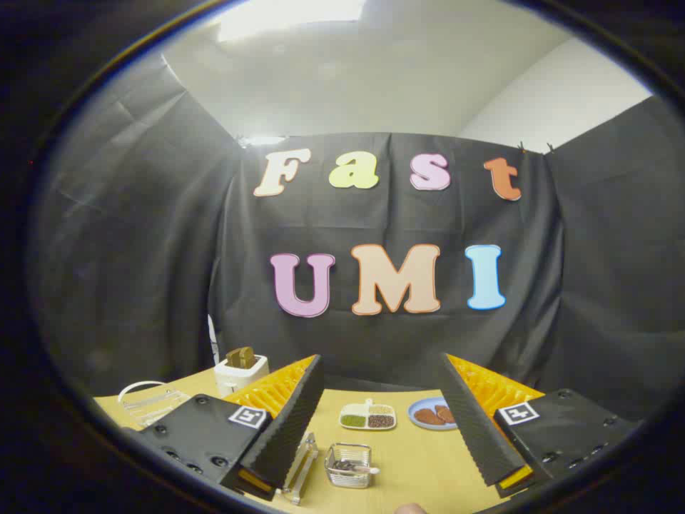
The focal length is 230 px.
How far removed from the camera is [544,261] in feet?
2.557

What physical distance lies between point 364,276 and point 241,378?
0.641 metres

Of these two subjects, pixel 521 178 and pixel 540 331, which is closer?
pixel 540 331

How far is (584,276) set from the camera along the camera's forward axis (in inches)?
23.49

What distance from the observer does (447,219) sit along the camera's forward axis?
95.2 centimetres

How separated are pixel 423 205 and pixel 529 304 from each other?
712 mm

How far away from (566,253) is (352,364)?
46.04 inches

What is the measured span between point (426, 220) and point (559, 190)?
0.821 metres

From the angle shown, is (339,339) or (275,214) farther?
(275,214)

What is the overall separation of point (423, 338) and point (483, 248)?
1.670 feet

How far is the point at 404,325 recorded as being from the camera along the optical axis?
86.4cm

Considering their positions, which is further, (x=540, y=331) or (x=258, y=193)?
(x=258, y=193)

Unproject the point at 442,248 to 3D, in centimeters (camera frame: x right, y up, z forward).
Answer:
(41.7, 4.6, 92.1)

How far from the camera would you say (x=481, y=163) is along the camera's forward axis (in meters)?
0.990

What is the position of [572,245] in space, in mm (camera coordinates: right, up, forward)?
(1063, 83, 692)

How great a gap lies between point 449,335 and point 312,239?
74.9 centimetres

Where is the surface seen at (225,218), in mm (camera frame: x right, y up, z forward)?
(-624, 230, 1105)

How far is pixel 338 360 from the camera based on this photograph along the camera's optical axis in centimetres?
88.1

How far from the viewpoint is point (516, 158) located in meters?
0.960

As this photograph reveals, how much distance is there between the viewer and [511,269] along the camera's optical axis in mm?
823

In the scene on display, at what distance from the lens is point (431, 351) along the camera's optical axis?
80.7 centimetres
